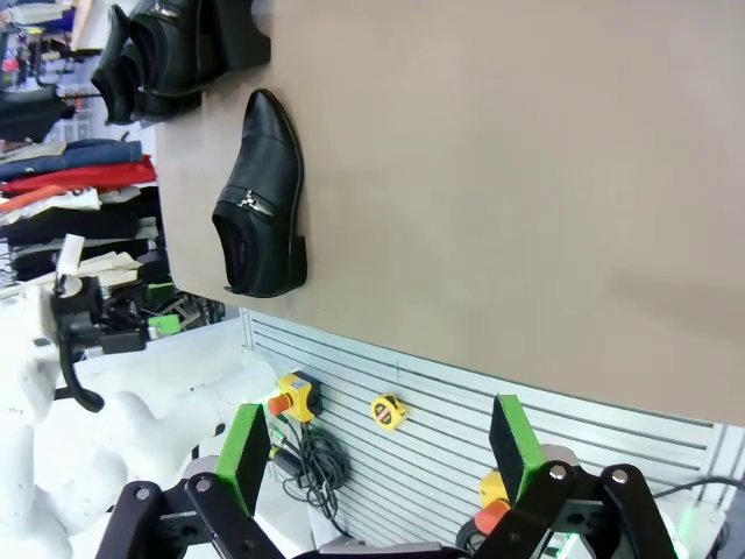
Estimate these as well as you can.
- grip width for the shoe (mm): 105
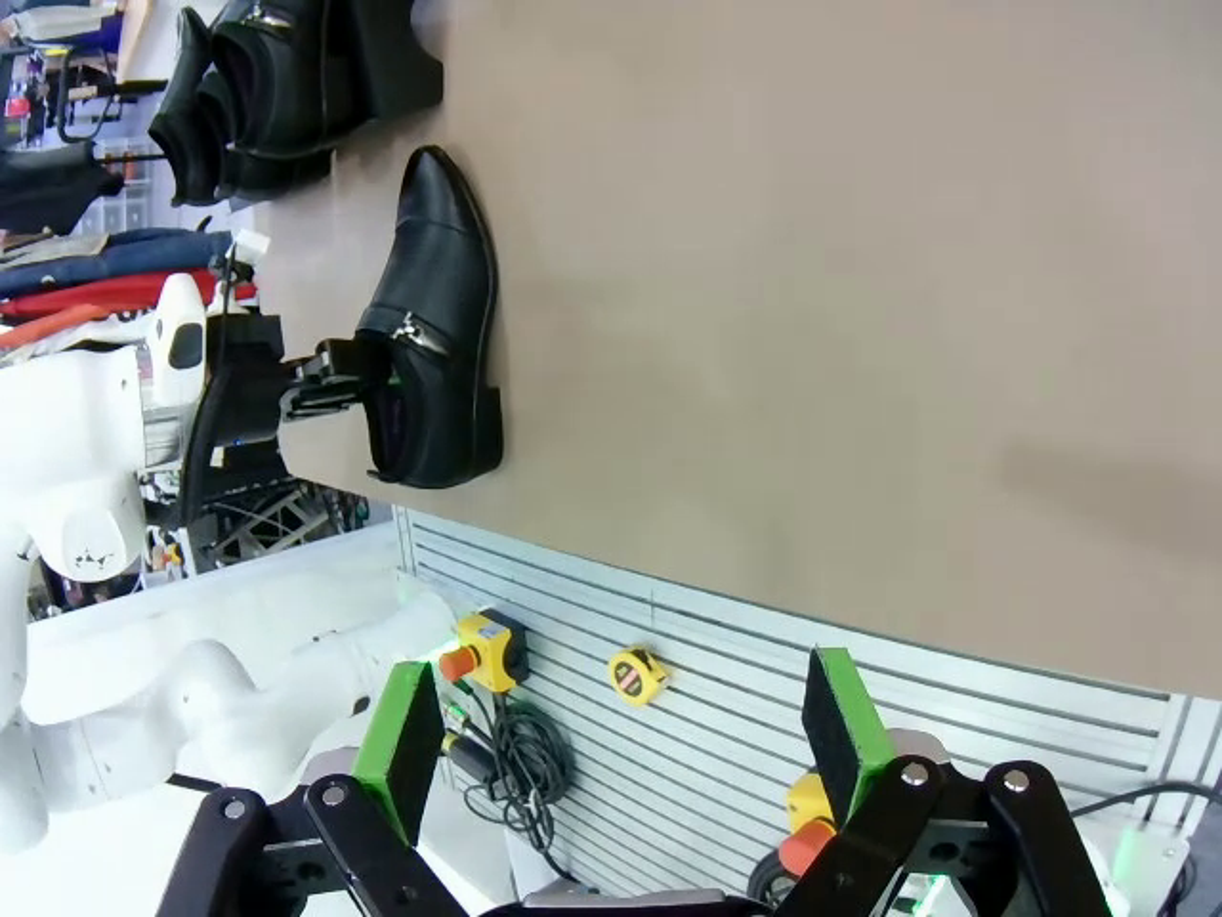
- grip width for the yellow tape measure (mm): 61
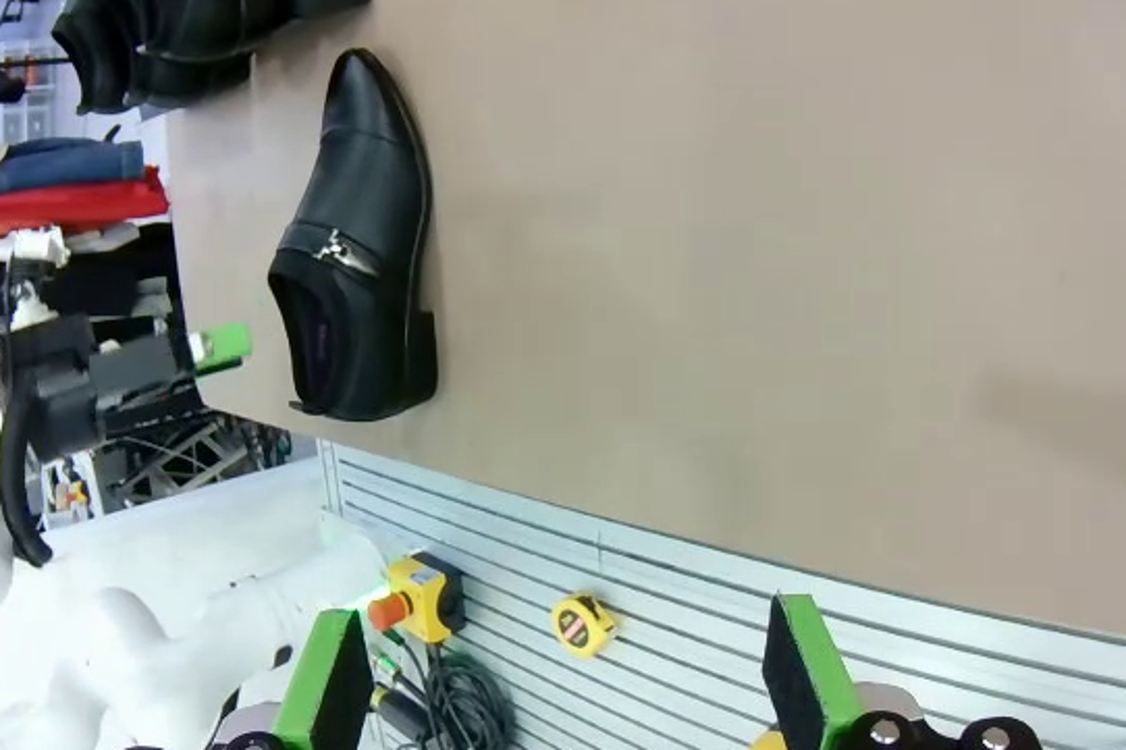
- grip width for the lone shoe (mm): 104
